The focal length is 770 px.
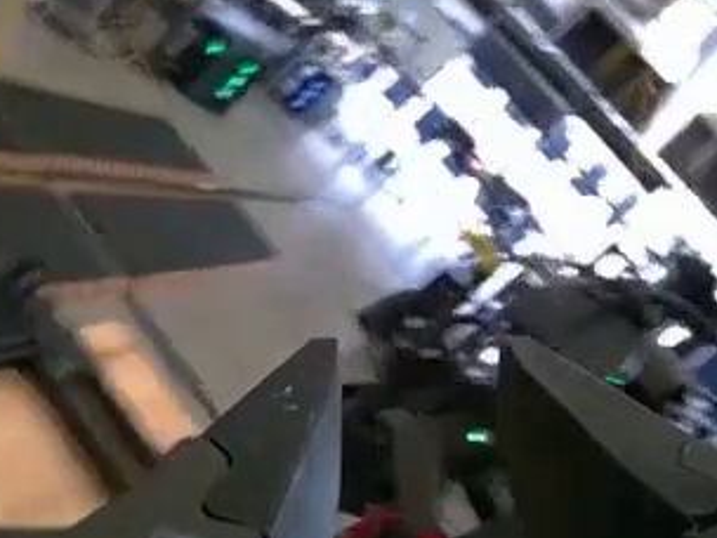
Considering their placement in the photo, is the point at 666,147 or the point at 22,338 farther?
the point at 666,147

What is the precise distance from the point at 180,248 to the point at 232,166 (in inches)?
55.54

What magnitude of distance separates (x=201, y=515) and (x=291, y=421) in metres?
0.020

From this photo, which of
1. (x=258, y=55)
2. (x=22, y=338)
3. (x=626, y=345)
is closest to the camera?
(x=626, y=345)

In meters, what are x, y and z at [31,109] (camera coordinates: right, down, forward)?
(-1.334, -0.650, 3.068)

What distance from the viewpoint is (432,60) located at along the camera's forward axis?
547.9cm

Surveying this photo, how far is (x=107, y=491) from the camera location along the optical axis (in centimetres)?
66.3

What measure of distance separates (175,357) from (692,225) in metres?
3.762

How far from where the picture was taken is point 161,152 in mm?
3834

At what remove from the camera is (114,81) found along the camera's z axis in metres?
4.018

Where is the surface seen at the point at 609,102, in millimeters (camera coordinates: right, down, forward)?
(1718, -1141, 5217)

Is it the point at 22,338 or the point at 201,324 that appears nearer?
the point at 22,338

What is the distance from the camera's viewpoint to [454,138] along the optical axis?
17.874 feet

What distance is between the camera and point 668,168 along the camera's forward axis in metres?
5.119

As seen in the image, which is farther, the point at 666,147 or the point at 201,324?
the point at 666,147

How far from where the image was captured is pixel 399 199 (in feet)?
18.533

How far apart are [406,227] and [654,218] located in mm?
1711

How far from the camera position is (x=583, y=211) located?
17.162ft

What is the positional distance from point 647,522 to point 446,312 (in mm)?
364

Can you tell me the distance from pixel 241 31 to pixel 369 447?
16.062 feet

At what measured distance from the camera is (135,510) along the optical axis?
0.061m

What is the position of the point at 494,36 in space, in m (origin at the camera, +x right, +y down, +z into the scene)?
(0.953, -1.640, 5.350)

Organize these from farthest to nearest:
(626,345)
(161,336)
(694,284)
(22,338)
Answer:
(161,336)
(694,284)
(22,338)
(626,345)
